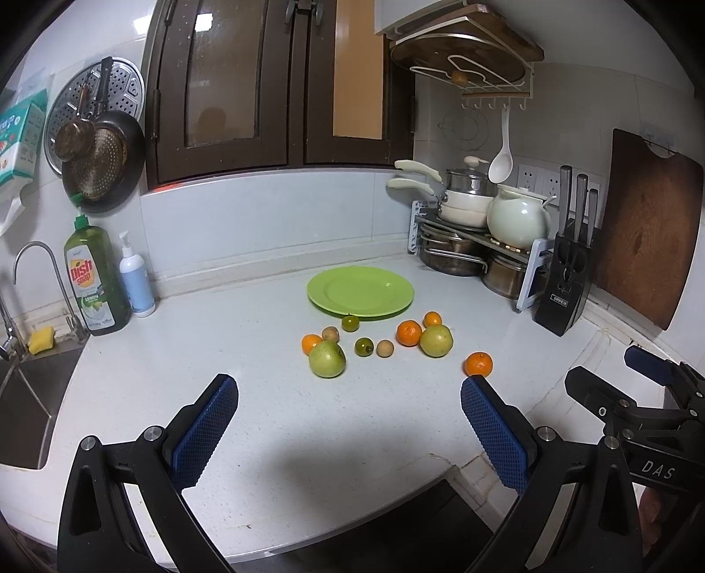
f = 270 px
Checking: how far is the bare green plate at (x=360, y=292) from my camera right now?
About 22.9 inches.

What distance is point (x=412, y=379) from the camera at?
About 14.3 inches.

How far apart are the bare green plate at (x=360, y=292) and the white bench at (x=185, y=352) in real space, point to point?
About 14.6 inches.

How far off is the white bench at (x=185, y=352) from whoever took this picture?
About 15.3 inches.

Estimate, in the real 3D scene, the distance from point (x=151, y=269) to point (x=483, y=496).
About 29.2 inches.

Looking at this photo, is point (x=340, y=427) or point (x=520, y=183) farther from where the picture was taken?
Point (x=520, y=183).

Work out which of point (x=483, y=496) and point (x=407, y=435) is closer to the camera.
Point (x=483, y=496).

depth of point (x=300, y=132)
About 23.6 inches.

